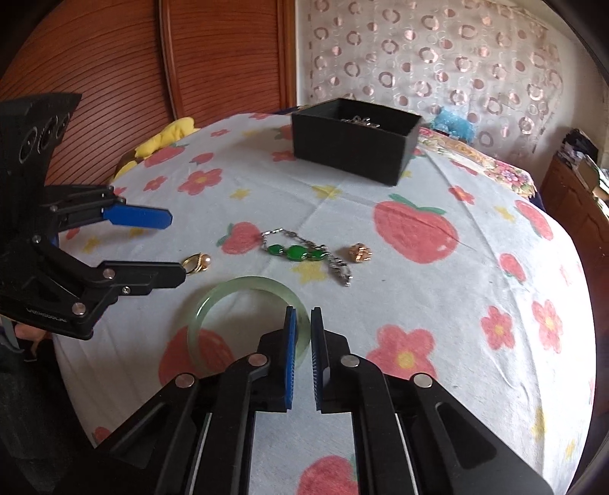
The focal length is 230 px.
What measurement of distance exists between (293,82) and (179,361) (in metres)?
2.45

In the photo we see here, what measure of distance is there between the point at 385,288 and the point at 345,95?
7.377 ft

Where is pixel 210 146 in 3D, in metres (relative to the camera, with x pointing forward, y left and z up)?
(0.308, 0.140, 0.166)

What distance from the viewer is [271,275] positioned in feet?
0.50

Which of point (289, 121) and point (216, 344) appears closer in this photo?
point (216, 344)

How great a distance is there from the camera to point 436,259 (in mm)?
158

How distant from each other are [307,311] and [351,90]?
2243mm

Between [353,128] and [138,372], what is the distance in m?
0.26

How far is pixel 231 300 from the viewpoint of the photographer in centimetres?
14.1

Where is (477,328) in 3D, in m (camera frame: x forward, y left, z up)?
(0.119, -0.116, -0.048)

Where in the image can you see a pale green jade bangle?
(228, 289)

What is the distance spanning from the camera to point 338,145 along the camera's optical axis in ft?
0.72

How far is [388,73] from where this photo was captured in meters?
1.43

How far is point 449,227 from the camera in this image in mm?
181

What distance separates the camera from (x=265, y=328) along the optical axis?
0.13 m

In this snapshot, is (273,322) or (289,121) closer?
(273,322)

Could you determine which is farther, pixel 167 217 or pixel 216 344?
pixel 167 217

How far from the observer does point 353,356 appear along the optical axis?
0.08 meters
